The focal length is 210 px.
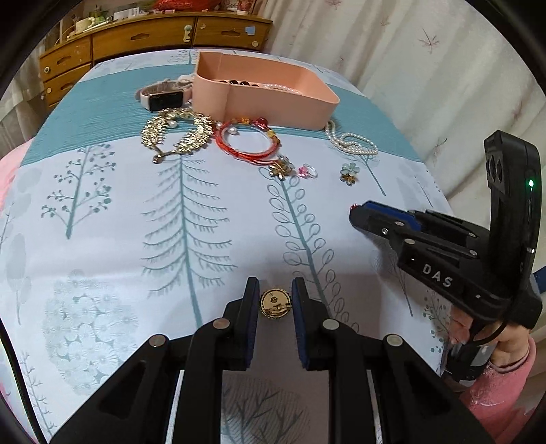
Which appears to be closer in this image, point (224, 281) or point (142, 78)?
point (224, 281)

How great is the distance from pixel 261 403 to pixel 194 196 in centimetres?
15.0

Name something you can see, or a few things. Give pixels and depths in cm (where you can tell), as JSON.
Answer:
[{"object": "gold leaf necklace", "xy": [176, 134]}, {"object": "red bracelet", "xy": [246, 141]}, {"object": "pink smartwatch", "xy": [163, 96], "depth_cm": 17.2}, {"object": "round gold pendant", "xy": [275, 303], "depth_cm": 11.8}, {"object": "leaf-print tablecloth", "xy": [101, 239], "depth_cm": 11.2}]

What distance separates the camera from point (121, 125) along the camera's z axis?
161mm

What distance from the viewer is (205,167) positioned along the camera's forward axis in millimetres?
163

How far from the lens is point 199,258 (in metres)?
0.13

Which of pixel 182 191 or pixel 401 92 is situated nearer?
pixel 182 191

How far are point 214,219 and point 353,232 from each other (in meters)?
0.12

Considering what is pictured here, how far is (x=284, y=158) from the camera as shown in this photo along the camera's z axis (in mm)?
193

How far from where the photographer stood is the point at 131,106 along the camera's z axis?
0.585ft

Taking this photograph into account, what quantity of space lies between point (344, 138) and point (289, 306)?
0.778 feet

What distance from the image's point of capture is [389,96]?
0.36m

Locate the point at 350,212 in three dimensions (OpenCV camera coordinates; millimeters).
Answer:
(69, -17, 175)

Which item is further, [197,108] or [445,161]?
[445,161]

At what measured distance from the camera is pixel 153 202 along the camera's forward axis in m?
0.14

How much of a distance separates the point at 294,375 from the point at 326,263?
8.5cm

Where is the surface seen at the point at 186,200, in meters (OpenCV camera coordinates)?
(-0.063, -0.023, 0.145)

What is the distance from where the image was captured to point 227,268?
0.13 metres
